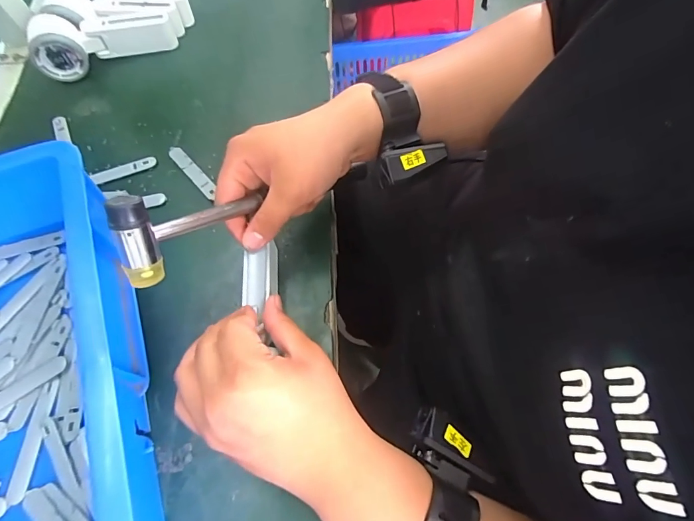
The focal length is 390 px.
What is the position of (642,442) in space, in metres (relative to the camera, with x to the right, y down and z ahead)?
(0.138, 0.085, 0.176)

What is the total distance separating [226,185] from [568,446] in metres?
0.29

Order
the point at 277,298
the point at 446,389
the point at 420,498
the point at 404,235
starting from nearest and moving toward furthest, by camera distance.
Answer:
the point at 420,498 → the point at 277,298 → the point at 446,389 → the point at 404,235

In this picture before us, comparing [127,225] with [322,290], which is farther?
[322,290]

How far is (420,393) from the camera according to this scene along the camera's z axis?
411 mm

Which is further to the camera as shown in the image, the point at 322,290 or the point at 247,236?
the point at 322,290

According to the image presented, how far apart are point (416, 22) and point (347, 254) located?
2.539ft

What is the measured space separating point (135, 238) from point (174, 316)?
0.13 m

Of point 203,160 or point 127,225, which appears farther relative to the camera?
point 203,160

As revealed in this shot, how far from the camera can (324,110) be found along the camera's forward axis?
12.35 inches

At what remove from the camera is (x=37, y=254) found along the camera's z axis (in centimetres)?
38.9

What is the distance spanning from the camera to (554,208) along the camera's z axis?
0.26 metres

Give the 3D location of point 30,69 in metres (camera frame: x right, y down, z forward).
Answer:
(-0.399, -0.240, 0.497)

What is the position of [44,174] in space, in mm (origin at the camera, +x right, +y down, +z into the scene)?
(-267, -76, 346)

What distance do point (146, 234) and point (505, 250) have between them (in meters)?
0.26

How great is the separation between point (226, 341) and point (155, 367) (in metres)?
0.13

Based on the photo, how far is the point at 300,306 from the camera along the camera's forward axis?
363 mm

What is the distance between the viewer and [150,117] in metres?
0.47

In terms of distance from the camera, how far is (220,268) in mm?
383

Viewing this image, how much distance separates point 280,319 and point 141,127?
327mm

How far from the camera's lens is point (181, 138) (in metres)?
0.46

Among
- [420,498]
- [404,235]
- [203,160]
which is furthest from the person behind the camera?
[404,235]

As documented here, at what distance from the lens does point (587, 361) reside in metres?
0.21
